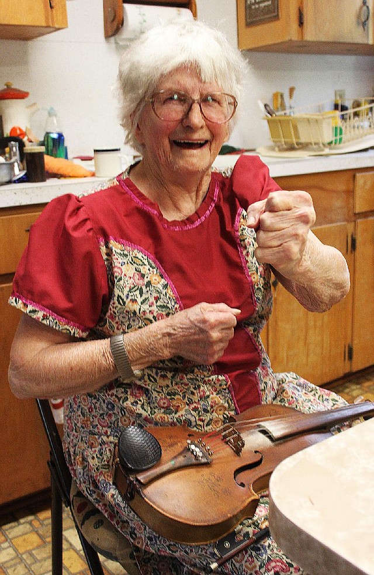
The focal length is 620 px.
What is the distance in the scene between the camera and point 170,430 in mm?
1103

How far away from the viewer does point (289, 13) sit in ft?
9.27

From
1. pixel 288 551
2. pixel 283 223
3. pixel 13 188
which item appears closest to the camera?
pixel 288 551

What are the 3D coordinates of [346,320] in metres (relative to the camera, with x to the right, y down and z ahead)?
(0.70, 0.14, 2.73)

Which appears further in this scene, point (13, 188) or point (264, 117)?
point (264, 117)

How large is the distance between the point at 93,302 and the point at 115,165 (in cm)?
111

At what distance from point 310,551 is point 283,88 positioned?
9.98 ft

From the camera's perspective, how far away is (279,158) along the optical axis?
2566mm

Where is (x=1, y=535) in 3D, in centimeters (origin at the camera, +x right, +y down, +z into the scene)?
(-58, 77, 193)

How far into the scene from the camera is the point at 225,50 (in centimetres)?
124

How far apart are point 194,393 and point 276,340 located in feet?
4.33

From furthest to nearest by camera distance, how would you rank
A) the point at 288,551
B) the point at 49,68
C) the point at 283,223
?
the point at 49,68 > the point at 283,223 > the point at 288,551

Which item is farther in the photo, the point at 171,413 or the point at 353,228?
the point at 353,228

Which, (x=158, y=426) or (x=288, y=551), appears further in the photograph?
(x=158, y=426)

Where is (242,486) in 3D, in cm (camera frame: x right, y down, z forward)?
(9, 31, 96)

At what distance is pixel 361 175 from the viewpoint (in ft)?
8.56

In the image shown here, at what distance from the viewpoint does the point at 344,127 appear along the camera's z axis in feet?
9.12

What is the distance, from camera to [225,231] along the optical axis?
4.24 feet

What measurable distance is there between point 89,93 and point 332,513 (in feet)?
7.81

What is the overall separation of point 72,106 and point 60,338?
170 centimetres

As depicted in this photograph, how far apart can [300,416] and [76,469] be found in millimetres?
460

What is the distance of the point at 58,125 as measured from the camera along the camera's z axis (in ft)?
8.07

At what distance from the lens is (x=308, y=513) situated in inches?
20.7
